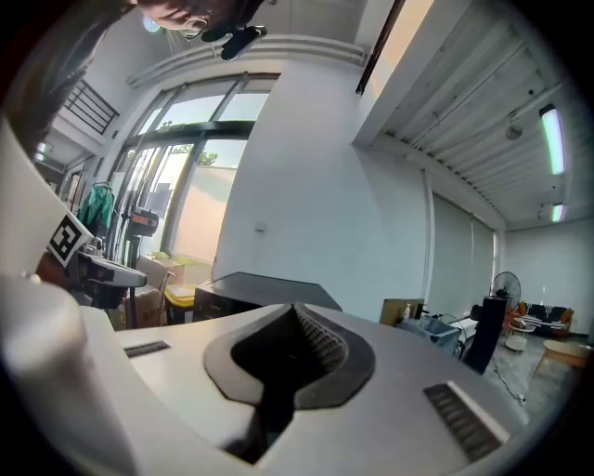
Which one's further back, the washing machine at (250,288) or the spot at pixel (303,128)?
The spot at pixel (303,128).
Along the viewing direction, how far away is the spot at pixel (168,258)?
1.30 m.
Can you estimate how far the washing machine at (250,288) is from the spot at pixel (303,128)?
1.76 m.
Out of the spot at pixel (261,265) and the spot at pixel (169,221), which is closer in?
The spot at pixel (261,265).
Depth to the spot at pixel (318,140), please.
1.43 m.
